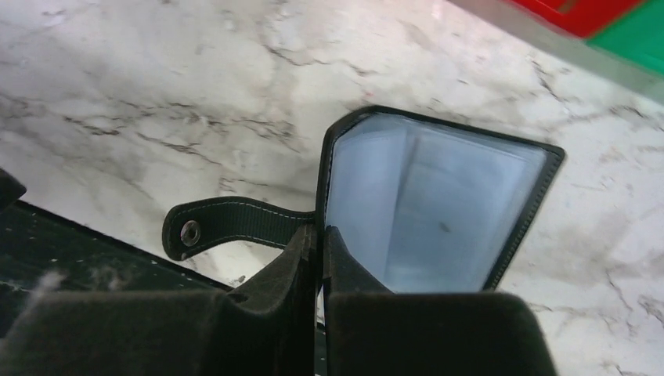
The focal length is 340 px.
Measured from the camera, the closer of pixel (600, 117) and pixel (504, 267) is pixel (600, 117).
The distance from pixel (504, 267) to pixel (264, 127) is 6.4 inches.
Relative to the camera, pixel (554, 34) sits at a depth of 6.0 inches.
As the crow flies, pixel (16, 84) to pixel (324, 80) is 6.4 inches.
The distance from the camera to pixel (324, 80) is 6.5 inches.
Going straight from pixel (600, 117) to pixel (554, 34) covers 1.9 inches.
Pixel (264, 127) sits 7.0 inches from the camera.
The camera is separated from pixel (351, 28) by 6.1 inches.
